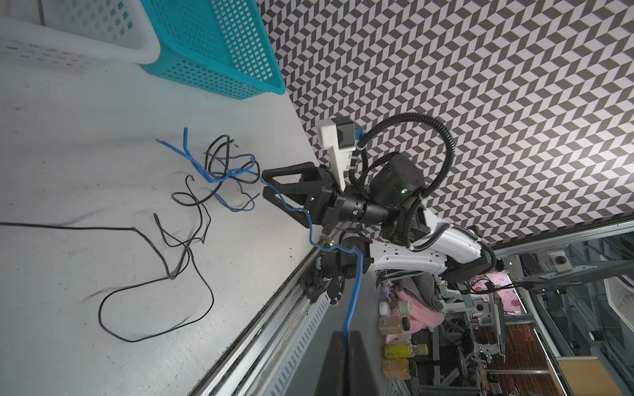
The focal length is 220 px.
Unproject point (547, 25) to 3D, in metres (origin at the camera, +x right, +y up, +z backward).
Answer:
(0.481, 0.416, -0.516)

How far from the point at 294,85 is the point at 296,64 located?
59mm

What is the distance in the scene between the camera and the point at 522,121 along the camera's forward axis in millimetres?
593

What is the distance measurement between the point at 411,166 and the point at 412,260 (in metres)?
0.272

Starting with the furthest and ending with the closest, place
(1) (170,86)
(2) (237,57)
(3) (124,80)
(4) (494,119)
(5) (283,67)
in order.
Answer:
1. (5) (283,67)
2. (4) (494,119)
3. (2) (237,57)
4. (1) (170,86)
5. (3) (124,80)

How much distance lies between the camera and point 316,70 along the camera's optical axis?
719 mm

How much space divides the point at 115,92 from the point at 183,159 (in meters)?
0.116

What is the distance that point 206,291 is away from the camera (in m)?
0.349

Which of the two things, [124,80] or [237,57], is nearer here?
[124,80]

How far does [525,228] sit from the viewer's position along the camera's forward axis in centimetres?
68.1

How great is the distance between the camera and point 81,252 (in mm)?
253

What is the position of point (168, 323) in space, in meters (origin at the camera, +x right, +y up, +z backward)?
(-0.231, -0.137, -0.296)

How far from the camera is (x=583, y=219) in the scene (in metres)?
0.619

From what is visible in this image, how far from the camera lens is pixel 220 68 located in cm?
38.0

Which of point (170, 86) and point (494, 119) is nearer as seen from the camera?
point (170, 86)

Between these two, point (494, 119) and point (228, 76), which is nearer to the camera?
point (228, 76)

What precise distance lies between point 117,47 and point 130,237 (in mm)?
209

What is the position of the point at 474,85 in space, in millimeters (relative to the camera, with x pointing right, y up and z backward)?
(364, 327, -600)

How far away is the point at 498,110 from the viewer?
0.601 metres

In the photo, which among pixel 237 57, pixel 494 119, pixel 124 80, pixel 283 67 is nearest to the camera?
pixel 124 80

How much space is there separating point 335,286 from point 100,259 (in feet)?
1.436

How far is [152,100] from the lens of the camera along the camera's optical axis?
377 millimetres

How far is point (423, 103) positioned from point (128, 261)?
0.735 metres
